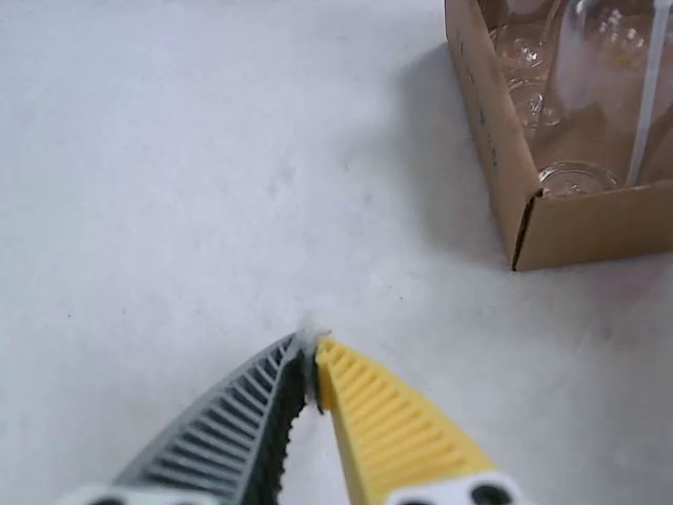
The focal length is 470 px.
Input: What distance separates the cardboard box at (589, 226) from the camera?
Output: 0.173 metres
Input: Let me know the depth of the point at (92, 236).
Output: 0.245 metres
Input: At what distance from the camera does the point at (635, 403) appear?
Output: 0.160 metres
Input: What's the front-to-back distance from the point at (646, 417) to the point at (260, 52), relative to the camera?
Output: 0.141 metres
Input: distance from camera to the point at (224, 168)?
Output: 0.251 metres
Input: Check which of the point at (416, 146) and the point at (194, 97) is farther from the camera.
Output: The point at (194, 97)
